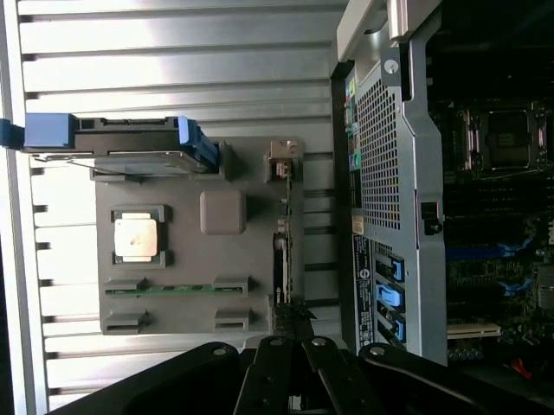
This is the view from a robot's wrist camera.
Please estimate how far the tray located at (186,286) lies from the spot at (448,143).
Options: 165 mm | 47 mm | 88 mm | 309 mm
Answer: 309 mm
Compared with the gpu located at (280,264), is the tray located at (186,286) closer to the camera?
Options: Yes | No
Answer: No
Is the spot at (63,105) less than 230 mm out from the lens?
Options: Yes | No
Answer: No
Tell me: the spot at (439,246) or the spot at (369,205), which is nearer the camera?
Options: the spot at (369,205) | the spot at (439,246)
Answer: the spot at (439,246)
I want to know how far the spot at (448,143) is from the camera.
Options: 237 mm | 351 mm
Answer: 351 mm
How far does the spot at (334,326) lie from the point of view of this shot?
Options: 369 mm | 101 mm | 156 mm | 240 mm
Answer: 369 mm
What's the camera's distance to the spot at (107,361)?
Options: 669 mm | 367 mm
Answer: 367 mm
